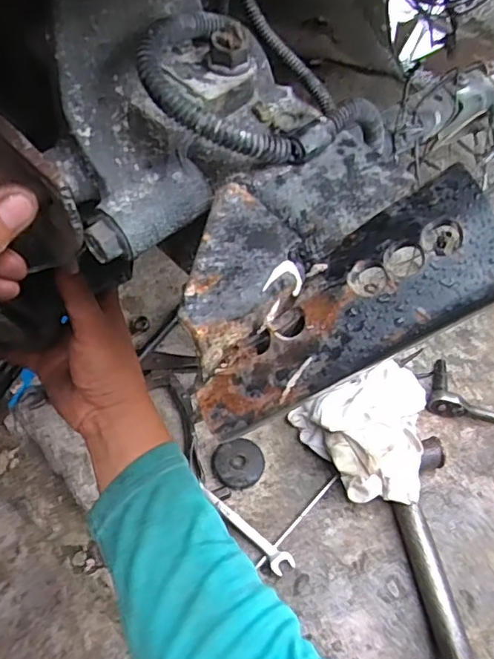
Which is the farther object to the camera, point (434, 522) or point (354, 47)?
point (354, 47)

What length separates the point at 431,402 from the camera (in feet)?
2.385

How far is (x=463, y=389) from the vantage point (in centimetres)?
76.2

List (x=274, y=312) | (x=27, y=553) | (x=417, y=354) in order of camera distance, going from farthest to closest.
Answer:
1. (x=417, y=354)
2. (x=27, y=553)
3. (x=274, y=312)

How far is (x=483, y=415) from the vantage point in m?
0.736

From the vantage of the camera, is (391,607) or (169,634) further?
(391,607)

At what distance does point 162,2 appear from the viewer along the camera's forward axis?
0.813ft

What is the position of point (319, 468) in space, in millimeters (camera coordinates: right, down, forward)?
(93, 180, 690)

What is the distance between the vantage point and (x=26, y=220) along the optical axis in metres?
0.247

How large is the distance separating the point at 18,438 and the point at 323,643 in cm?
46.1

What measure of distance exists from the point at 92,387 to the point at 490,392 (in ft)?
1.954

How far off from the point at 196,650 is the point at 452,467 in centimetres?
48.9

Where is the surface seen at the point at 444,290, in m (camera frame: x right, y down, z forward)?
(0.073, -0.014, 0.203)

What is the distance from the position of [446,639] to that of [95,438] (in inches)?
17.74

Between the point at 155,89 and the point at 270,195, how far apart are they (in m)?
0.064

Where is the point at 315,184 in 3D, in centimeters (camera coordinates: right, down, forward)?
(3.0, -6.4, 24.6)

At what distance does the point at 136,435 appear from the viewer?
382 millimetres

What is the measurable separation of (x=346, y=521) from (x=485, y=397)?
0.896 feet

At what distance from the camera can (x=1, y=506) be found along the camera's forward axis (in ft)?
2.200

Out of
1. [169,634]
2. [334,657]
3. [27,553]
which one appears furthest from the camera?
[27,553]

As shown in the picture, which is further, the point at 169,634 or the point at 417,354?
the point at 417,354

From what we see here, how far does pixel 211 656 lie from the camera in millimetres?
309

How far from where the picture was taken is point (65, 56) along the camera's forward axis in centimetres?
23.0
